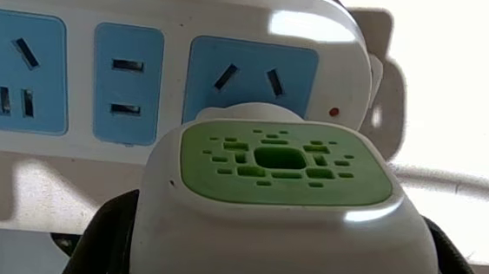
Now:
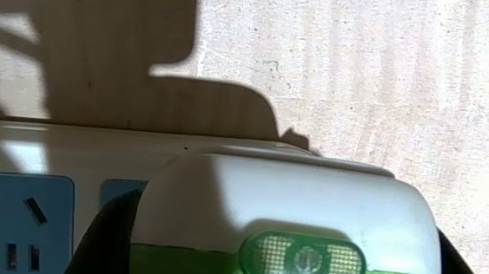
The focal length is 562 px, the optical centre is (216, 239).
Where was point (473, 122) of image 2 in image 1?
out of view
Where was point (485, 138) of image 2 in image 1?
out of view
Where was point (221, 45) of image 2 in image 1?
out of view
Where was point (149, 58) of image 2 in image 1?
out of view
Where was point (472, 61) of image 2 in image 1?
out of view
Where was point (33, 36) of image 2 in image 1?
out of view
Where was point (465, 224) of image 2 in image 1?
out of view
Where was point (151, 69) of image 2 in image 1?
out of view
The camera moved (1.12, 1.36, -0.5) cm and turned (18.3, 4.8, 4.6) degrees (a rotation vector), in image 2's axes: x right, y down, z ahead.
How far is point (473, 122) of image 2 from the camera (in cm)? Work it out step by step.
Match in image 1: out of view, so can't triangulate
Depth ≈ 20.2 cm
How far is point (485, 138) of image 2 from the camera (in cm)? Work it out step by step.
Match in image 1: out of view, so can't triangulate
Depth ≈ 20.5 cm
